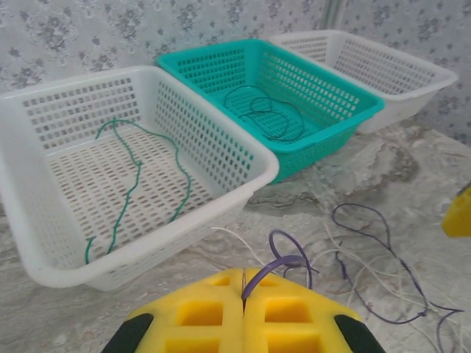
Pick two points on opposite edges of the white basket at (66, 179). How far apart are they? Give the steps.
Real size ≈ 26.4 cm
Edges: (5, 207), (249, 135)
Size in pixels = sqrt((249 - 5)^2 + (207 - 135)^2) = 254 px
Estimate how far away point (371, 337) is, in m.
0.055
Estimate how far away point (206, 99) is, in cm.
43.3
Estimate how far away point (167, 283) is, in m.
0.329
